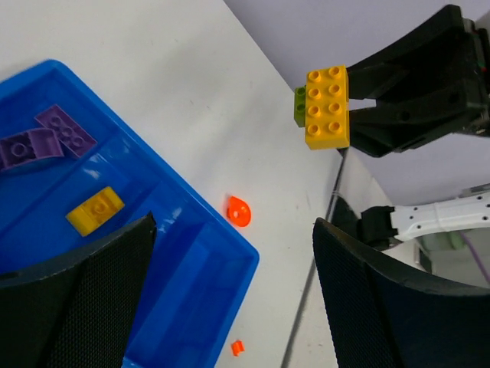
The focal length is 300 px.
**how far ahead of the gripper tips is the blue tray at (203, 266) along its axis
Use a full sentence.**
Projected onto the approach axis, the distance from the fingertips to the blue tray comes to 114 mm.

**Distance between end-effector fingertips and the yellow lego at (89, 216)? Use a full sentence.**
From the end effector fingertips to the yellow lego at (89, 216) it is 263 mm.

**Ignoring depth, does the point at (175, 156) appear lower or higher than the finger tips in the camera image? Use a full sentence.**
The point at (175, 156) is higher in the camera image.

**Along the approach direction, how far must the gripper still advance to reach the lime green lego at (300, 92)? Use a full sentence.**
Looking down the gripper's axis, the fingertips are behind the lime green lego at (300, 92) by 150 mm.

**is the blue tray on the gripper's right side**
nope

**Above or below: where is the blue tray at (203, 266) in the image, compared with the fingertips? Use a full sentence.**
In the image, the blue tray at (203, 266) is below the fingertips.

